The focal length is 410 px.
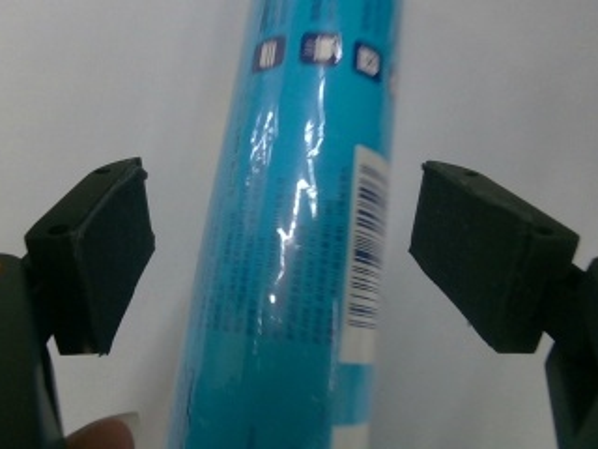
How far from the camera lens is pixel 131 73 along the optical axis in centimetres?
17.6

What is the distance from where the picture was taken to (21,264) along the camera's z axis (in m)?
0.07

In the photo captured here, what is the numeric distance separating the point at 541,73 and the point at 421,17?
0.06 m

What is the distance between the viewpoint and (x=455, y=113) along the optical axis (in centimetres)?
19.6

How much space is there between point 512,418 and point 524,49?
0.561ft

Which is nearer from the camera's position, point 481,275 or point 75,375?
point 481,275

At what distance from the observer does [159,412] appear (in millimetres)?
146

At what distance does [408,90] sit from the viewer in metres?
0.20

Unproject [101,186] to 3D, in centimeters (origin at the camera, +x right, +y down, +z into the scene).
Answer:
(-4.4, -0.8, 8.6)

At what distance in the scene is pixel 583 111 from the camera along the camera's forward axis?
0.679 ft

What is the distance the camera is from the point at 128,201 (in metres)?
0.09

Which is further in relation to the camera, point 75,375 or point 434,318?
point 434,318

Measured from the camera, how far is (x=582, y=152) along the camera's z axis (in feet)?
0.66

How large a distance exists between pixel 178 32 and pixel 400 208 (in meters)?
0.13

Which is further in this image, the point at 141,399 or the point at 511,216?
the point at 141,399

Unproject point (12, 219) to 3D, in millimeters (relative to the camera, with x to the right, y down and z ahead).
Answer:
(-117, -2, 154)

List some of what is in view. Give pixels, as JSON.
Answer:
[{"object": "tube", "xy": [303, 281]}]

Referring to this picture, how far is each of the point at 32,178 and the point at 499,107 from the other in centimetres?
21.3
